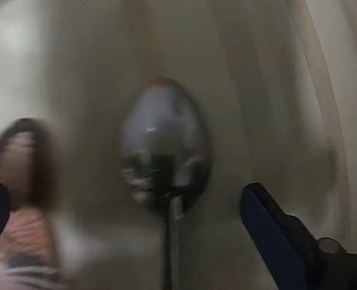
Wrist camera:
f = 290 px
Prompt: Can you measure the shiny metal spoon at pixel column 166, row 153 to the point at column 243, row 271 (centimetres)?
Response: 7.6 centimetres.

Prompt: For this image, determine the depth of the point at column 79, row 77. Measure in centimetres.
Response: 12.0 centimetres.

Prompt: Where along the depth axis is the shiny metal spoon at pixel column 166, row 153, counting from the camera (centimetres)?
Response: 12.5 centimetres.

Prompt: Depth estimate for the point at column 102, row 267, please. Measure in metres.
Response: 0.124 metres.

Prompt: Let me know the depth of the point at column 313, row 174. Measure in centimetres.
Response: 14.7 centimetres.

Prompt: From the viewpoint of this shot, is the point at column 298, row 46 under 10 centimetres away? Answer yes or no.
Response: No.

